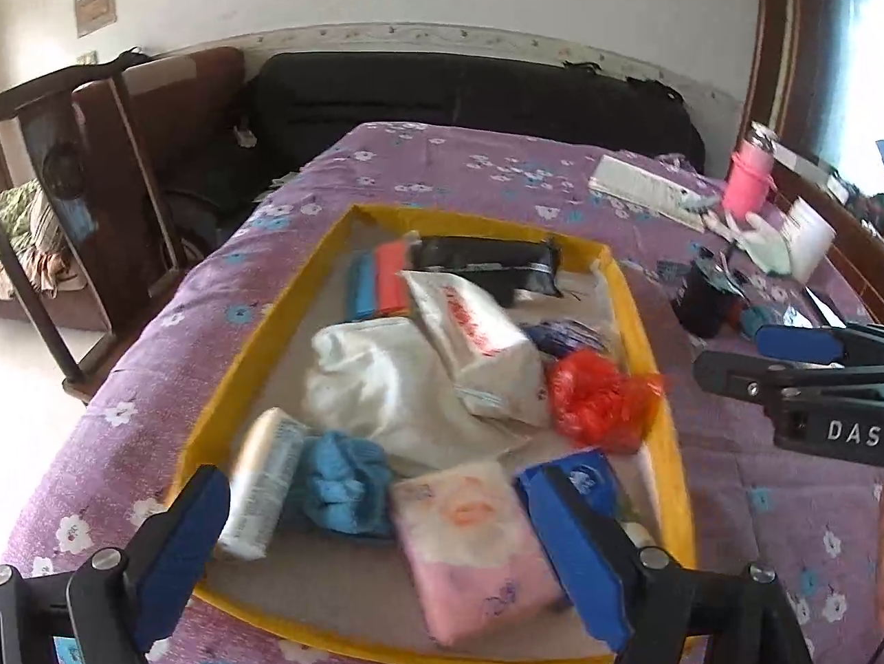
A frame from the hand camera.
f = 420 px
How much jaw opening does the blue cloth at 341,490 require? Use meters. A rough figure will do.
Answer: Approx. 0.04 m.
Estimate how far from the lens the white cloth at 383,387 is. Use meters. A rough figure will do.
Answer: Approx. 0.21 m.
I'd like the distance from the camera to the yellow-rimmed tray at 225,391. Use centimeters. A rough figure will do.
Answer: Approx. 20 cm.
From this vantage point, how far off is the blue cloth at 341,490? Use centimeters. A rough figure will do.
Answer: Approx. 16 cm.
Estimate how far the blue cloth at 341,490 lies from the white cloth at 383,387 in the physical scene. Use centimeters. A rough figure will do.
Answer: Approx. 6 cm.
